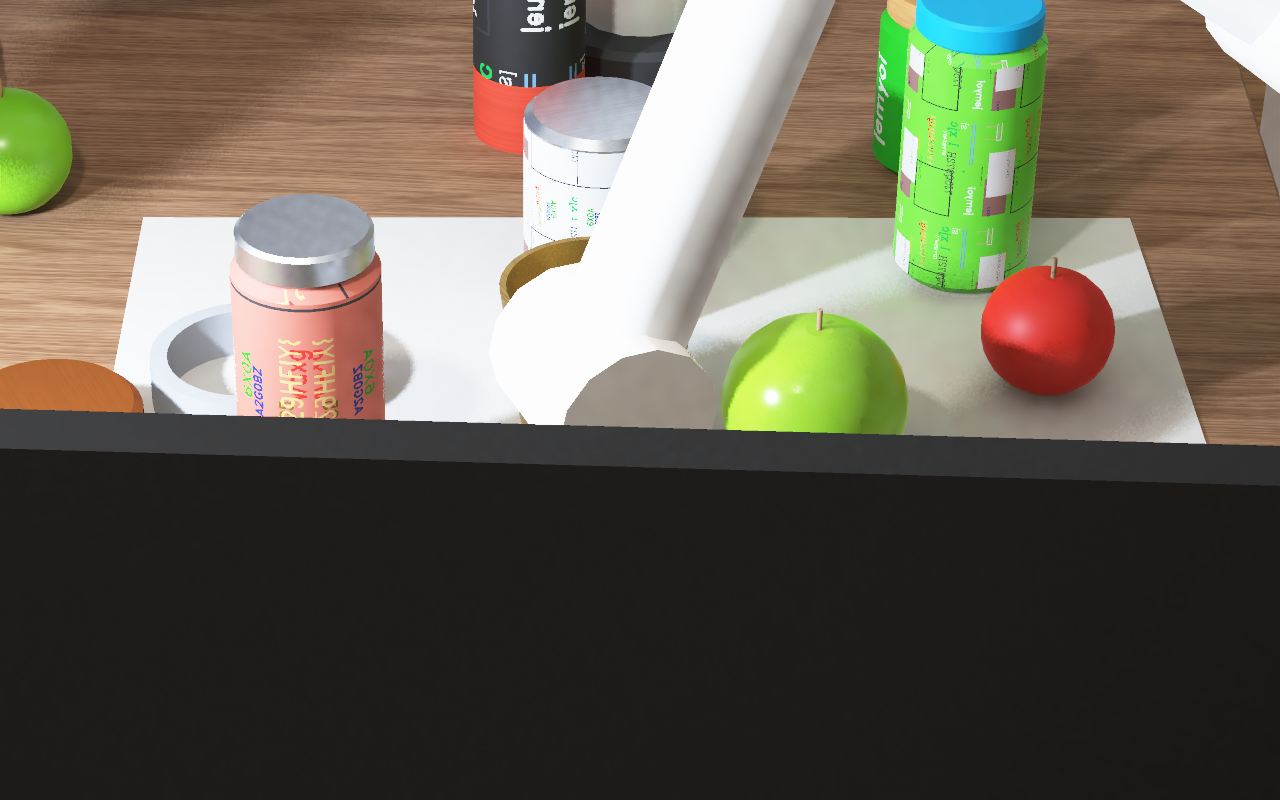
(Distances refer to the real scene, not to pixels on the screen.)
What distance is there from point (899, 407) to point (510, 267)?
18.3 cm

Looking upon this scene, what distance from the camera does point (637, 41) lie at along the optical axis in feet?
5.752

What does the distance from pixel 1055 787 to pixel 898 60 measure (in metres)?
0.786

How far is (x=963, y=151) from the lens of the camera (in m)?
1.549

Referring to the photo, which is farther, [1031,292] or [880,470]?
[1031,292]

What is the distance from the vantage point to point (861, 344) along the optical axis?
1.412 meters

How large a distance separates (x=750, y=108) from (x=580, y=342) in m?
0.112

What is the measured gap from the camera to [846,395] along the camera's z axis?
1.396 m

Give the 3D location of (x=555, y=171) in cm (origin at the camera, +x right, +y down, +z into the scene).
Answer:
(-4.0, -10.7, 150.4)

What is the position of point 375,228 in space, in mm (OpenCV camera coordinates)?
(-136, -88, 1641)

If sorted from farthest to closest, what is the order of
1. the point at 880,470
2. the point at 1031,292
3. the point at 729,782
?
1. the point at 1031,292
2. the point at 729,782
3. the point at 880,470

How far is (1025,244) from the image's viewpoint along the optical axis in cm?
159.8

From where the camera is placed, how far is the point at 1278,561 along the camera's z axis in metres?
0.886

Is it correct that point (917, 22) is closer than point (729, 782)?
No

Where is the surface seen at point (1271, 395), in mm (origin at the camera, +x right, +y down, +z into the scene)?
(301, -2, 1525)

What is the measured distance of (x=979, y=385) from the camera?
5.003 feet

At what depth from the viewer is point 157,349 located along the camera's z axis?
4.892 feet

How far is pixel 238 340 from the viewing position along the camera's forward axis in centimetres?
134.2

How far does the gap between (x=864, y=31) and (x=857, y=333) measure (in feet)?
1.544

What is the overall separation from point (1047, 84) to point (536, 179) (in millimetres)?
402

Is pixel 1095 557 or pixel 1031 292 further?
pixel 1031 292

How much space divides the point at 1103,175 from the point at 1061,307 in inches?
9.54

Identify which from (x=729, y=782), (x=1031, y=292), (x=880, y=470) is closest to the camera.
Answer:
(x=880, y=470)
